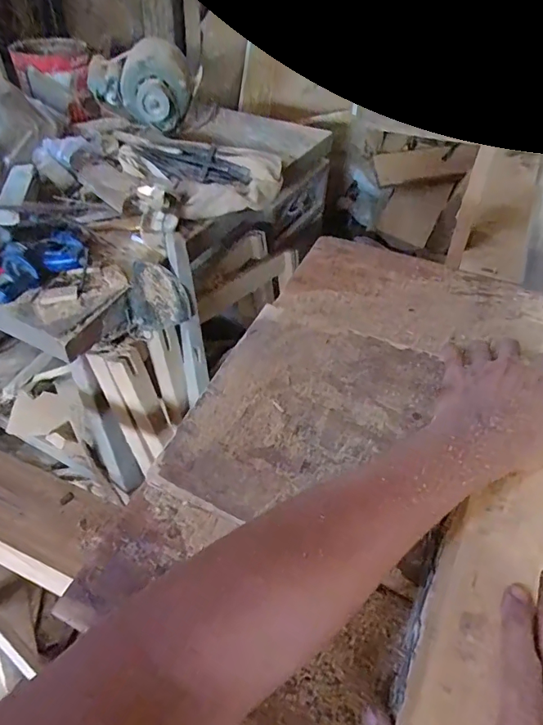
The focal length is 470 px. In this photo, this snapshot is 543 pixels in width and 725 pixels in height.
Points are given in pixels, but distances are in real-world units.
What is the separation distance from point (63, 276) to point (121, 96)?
1.996 feet

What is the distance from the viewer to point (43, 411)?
3.614 feet

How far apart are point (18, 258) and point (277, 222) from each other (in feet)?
2.010

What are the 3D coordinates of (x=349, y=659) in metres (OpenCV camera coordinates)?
(0.052, 0.198, 0.312)

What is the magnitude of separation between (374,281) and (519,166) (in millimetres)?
878

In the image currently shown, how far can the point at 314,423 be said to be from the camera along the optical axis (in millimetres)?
425

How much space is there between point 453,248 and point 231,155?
516 millimetres

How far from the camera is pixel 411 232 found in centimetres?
153.1

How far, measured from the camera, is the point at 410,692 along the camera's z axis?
270 millimetres

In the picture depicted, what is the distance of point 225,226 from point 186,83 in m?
0.415

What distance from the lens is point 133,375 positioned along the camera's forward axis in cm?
76.8

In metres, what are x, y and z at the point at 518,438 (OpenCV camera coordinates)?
(0.175, 0.053, 0.332)

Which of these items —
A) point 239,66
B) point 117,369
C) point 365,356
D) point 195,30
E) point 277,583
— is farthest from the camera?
point 195,30

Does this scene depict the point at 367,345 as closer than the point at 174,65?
Yes

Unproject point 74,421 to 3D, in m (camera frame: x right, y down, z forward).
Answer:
(-0.450, 0.136, 1.076)

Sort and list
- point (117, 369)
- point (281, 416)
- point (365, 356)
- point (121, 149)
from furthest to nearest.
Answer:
1. point (121, 149)
2. point (117, 369)
3. point (365, 356)
4. point (281, 416)

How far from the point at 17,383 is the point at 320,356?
2.864ft

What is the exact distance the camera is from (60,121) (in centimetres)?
99.9

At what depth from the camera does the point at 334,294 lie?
0.546 metres

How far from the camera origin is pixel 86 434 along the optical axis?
1.031 m

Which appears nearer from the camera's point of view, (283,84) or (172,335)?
(172,335)

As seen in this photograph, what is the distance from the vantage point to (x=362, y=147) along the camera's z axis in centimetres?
146.7

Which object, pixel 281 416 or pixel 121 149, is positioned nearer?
pixel 281 416
